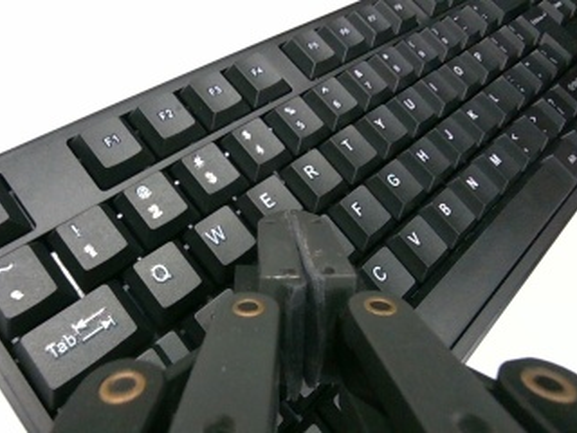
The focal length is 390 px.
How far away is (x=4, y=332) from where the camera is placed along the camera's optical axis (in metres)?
0.084

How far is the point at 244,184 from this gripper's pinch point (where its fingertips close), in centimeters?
2.3

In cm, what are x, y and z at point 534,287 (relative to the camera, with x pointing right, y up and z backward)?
(9.7, -2.8, -16.3)

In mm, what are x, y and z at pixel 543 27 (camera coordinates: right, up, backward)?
(133, 98, -214)

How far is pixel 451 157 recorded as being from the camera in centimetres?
15.1

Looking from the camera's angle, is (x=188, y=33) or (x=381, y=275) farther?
(x=188, y=33)

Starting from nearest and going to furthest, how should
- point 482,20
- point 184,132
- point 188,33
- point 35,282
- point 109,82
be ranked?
point 35,282 → point 184,132 → point 109,82 → point 188,33 → point 482,20

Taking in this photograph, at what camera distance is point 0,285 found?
0.084 m

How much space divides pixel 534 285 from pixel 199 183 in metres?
0.139

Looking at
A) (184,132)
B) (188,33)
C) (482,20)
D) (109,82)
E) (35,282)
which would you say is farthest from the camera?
(482,20)

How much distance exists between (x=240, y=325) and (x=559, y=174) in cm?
16.1

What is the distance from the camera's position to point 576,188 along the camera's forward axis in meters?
0.173

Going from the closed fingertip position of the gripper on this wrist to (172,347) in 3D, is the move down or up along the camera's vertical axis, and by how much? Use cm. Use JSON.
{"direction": "down", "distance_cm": 2.4}

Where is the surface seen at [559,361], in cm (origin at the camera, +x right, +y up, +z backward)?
(9.9, -5.3, -15.1)

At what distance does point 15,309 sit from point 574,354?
0.185m

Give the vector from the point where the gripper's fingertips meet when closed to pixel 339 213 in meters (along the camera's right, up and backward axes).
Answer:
(0.015, 0.008, -0.010)

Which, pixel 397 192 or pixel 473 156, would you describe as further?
pixel 473 156

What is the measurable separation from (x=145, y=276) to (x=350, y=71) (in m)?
0.108

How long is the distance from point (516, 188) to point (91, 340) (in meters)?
0.158

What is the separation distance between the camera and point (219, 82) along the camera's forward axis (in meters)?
0.128

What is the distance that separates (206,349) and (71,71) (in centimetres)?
13.0

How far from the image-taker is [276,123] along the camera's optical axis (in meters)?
0.131

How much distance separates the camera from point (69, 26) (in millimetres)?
148

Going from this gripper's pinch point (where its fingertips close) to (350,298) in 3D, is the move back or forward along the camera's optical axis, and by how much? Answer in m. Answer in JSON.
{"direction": "back", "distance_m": 0.040}

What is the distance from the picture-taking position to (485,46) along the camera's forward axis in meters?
0.189

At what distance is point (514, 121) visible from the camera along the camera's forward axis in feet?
0.576

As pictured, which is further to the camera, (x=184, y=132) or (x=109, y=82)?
(x=109, y=82)
